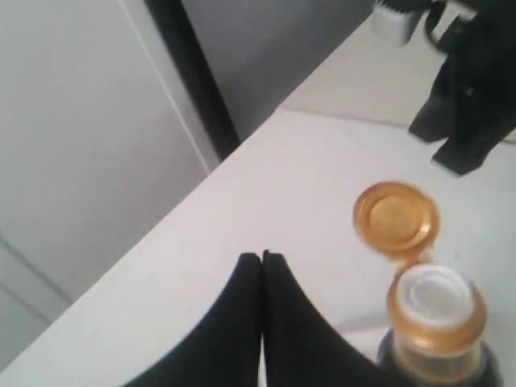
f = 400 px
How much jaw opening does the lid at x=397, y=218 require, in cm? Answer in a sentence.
The estimated width of the lid at x=397, y=218 is 4.2 cm.
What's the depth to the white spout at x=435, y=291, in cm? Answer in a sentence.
The estimated depth of the white spout at x=435, y=291 from the camera is 19.3 cm.
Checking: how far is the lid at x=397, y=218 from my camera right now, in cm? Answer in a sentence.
Looking through the camera, the lid at x=397, y=218 is about 19.8 cm away.
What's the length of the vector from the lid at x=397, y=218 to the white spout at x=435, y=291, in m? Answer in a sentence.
As the crow flies, the lid at x=397, y=218 to the white spout at x=435, y=291 is 0.039 m.
